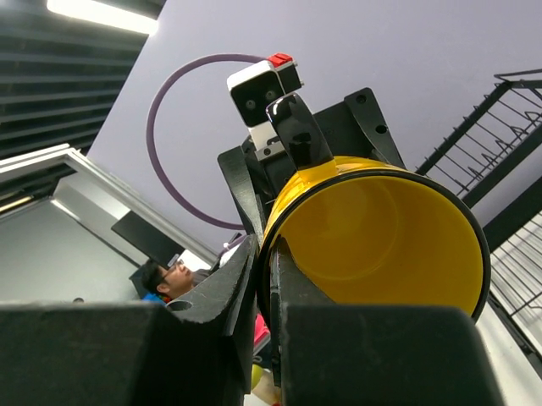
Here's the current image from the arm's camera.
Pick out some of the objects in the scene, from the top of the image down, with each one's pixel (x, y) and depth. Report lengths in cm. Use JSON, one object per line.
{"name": "black wire rack", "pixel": [500, 133], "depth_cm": 57.1}
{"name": "black monitor", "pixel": [146, 238], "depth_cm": 97.6}

